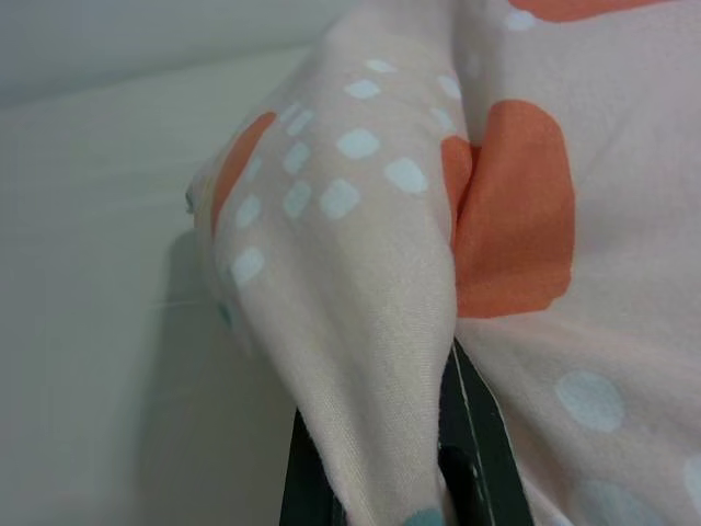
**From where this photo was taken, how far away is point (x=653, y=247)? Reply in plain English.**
The camera is separated from point (x=653, y=247) by 9.5 cm.

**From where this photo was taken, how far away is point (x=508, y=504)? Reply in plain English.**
The camera is separated from point (x=508, y=504) by 6.3 cm.

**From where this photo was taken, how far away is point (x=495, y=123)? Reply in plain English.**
The camera is separated from point (x=495, y=123) by 10.9 cm.

